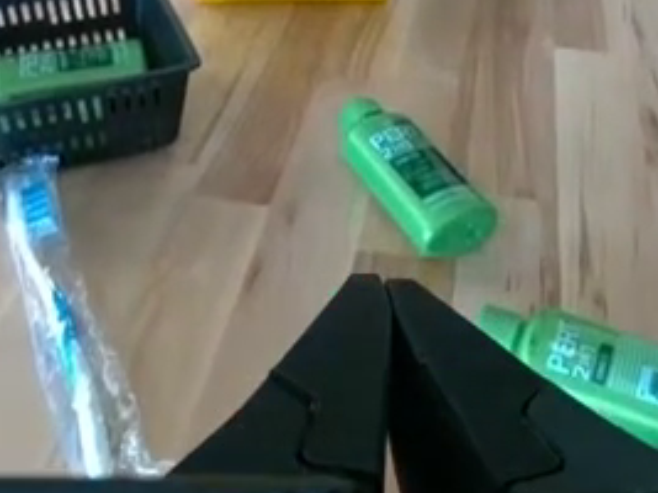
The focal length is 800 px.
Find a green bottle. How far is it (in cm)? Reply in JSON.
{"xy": [447, 218], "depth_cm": 34.2}
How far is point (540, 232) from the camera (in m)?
0.363
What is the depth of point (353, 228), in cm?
36.7
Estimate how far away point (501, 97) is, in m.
0.446
